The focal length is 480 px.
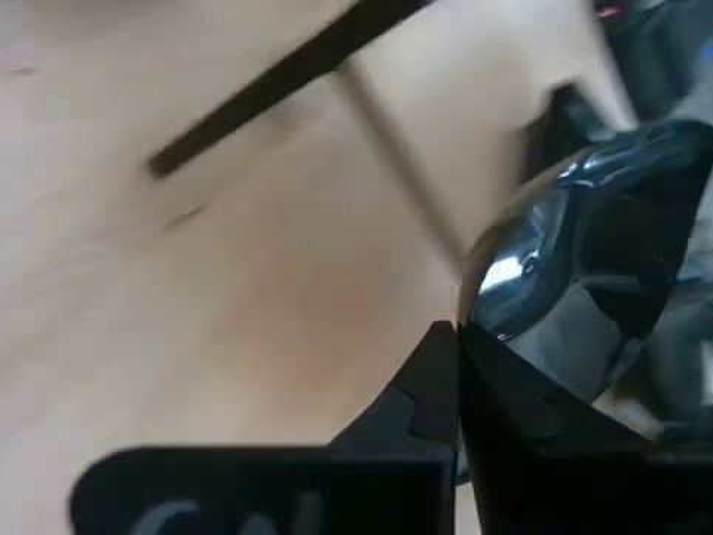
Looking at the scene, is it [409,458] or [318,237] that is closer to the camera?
[409,458]

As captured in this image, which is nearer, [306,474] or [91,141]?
[306,474]

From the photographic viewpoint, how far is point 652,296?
0.414ft

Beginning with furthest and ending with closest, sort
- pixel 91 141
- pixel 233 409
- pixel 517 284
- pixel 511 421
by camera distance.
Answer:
1. pixel 233 409
2. pixel 91 141
3. pixel 517 284
4. pixel 511 421

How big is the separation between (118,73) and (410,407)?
0.235 m

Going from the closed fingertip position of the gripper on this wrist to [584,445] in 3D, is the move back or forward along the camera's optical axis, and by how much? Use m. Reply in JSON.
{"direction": "back", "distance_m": 0.052}

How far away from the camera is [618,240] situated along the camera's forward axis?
0.119 m

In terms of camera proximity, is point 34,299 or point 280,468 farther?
point 34,299

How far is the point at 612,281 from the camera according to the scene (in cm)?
12.4

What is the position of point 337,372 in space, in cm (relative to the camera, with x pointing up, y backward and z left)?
(-6.4, -29.9, 1.1)

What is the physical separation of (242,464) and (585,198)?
0.106 m

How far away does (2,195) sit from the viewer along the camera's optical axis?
8.03 inches

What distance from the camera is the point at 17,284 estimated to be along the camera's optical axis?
0.204 m

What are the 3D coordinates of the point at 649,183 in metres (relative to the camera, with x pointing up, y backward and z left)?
(0.021, -0.114, -0.073)

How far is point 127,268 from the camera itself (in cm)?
23.0

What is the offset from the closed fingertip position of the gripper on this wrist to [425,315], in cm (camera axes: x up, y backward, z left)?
(-1.7, -24.6, -3.1)

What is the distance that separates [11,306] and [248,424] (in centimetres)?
11.8

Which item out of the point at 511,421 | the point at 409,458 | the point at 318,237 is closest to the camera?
the point at 409,458

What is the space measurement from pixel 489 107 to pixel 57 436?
216 millimetres

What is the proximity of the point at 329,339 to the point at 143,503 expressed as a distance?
26.2 cm

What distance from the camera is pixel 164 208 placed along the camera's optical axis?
244 millimetres

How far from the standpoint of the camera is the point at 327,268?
30.3 cm

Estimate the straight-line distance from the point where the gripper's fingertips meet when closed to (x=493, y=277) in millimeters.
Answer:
20

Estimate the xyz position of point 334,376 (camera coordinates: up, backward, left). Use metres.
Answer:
(-0.066, -0.297, 0.012)

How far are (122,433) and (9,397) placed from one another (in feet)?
0.146

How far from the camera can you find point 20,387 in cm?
20.0

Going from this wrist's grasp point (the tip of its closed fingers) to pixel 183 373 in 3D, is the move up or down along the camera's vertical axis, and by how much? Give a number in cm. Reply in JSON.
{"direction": "down", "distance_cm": 3.3}
